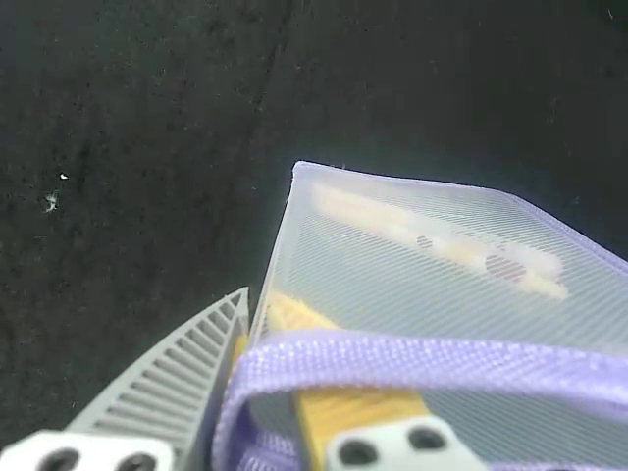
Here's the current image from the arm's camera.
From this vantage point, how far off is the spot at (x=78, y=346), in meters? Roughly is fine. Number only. 0.25
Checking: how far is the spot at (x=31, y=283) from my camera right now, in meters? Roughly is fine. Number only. 0.25
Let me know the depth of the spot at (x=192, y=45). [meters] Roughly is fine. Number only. 0.24
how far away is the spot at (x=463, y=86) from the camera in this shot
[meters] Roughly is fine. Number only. 0.25
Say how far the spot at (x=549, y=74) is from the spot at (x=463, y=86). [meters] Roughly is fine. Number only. 0.05
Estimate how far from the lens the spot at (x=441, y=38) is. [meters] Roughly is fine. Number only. 0.25
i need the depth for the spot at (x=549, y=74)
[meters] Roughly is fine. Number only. 0.25
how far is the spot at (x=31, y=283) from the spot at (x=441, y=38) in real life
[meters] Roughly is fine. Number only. 0.27
